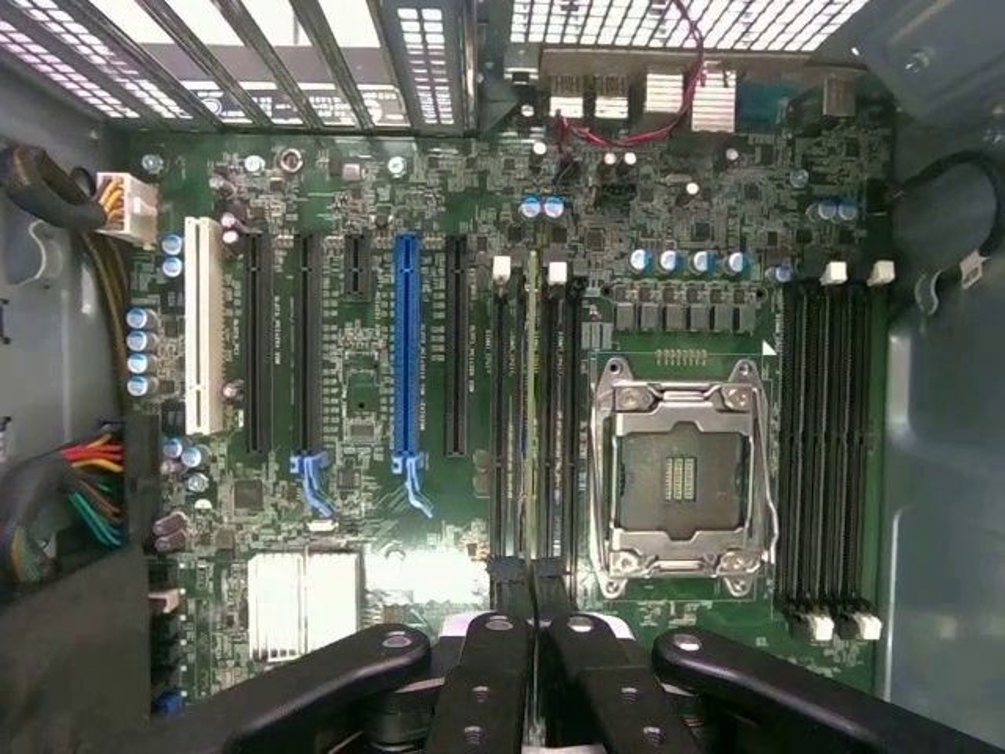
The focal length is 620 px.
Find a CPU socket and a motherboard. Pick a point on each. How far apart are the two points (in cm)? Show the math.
CPU socket: at (682, 506), depth ~ 26.2 cm
Motherboard: at (431, 360), depth ~ 25.9 cm
Offset across the image ~ 12.3 cm
Depth offset = 26.2 - 25.9 = 0.3 cm
Distance = sqrt(offset across the image**2 + depth offset**2) = sqrt(12.3**2 + 0.3**2) = 12.3 cm
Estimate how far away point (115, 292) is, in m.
0.25
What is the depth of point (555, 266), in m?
0.24
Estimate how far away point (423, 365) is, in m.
0.26
